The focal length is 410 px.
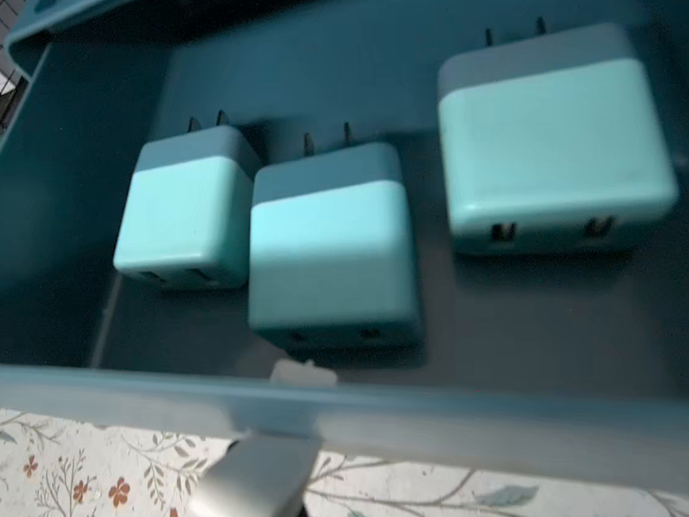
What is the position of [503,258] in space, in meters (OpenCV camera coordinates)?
(0.039, -0.001, 0.116)

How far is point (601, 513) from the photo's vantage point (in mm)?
226

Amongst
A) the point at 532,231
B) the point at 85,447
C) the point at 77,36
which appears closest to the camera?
the point at 532,231

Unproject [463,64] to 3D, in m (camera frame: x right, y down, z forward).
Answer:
(0.029, -0.046, 0.109)

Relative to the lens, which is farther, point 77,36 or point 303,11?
point 303,11

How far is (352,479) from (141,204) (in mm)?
200

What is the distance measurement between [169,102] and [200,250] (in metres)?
0.09

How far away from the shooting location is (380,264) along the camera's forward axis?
0.10 meters

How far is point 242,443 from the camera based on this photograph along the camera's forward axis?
80 millimetres

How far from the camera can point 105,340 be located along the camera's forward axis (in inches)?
5.33

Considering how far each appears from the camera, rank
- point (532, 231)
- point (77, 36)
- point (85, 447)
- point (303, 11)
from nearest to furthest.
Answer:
point (532, 231) → point (77, 36) → point (303, 11) → point (85, 447)

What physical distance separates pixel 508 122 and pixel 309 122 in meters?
0.07

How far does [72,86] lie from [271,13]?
0.273ft

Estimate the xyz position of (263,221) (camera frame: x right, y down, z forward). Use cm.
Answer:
(-2.2, -1.0, 11.0)

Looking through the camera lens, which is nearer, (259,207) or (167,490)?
(259,207)

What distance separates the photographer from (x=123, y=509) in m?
0.27

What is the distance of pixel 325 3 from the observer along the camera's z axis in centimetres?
15.6

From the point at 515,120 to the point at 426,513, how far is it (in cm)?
20.6

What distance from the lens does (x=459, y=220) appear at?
9.9 cm

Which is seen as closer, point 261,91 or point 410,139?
point 410,139

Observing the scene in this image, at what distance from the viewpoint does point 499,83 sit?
0.10 metres

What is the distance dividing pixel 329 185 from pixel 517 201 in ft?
0.14

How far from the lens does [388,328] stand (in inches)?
3.98
